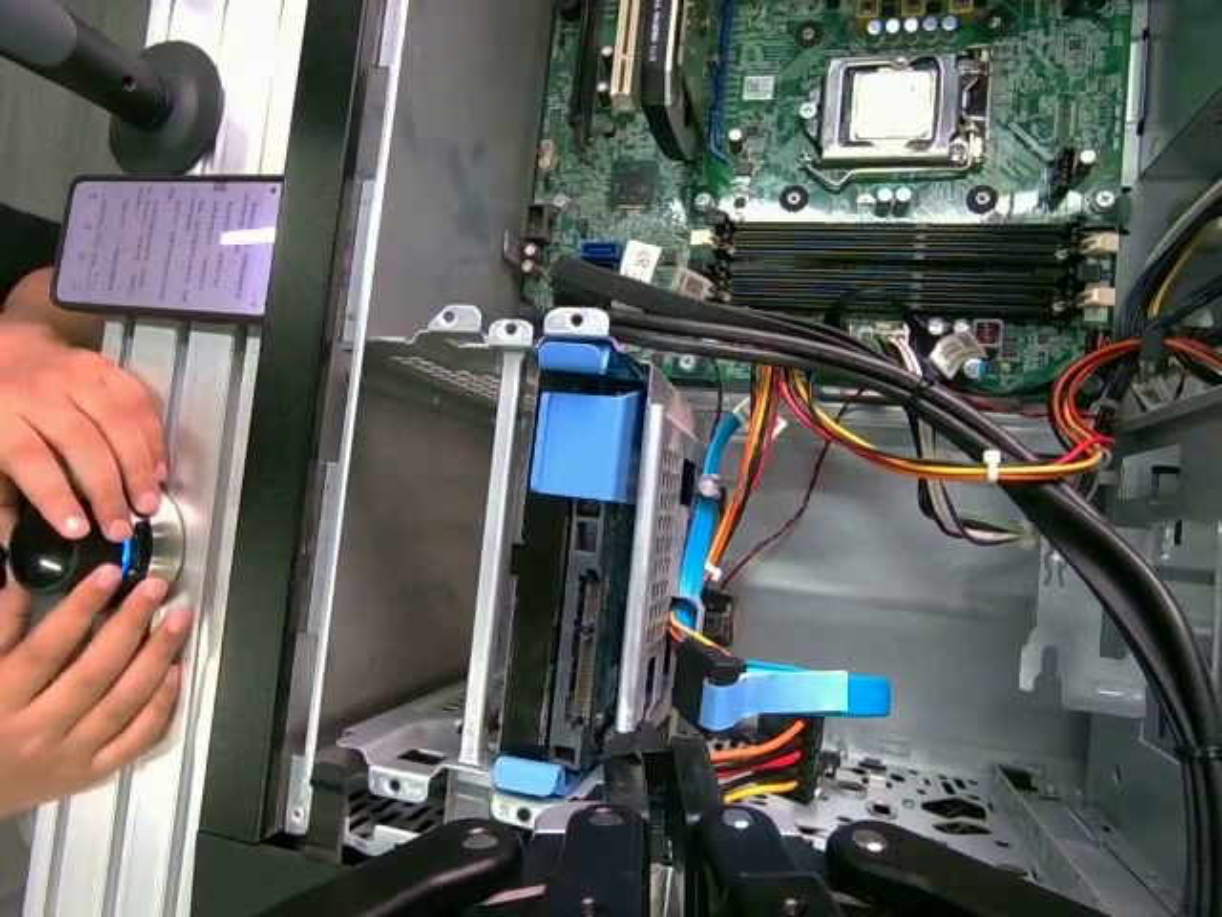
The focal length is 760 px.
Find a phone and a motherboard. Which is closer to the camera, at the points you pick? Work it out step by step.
Phone: at (149, 247), depth ≈ 42.1 cm
Motherboard: at (871, 163), depth ≈ 31.6 cm
Depths: 31.6 < 42.1
Closer to the camera: motherboard
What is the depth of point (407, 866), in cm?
9.6
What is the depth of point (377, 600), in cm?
25.4
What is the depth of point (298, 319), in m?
0.196
